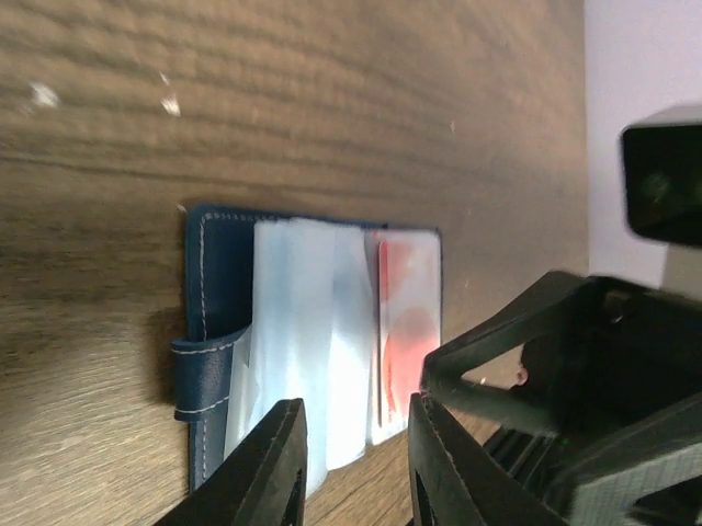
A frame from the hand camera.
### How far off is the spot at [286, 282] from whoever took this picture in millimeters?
approximately 141 mm

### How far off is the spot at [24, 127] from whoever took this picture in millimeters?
approximately 100 mm

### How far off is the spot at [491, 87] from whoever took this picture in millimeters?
approximately 329 mm

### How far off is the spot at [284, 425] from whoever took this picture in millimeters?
approximately 77 mm

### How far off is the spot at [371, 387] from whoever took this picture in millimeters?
approximately 188 mm

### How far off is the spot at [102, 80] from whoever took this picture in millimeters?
approximately 113 mm

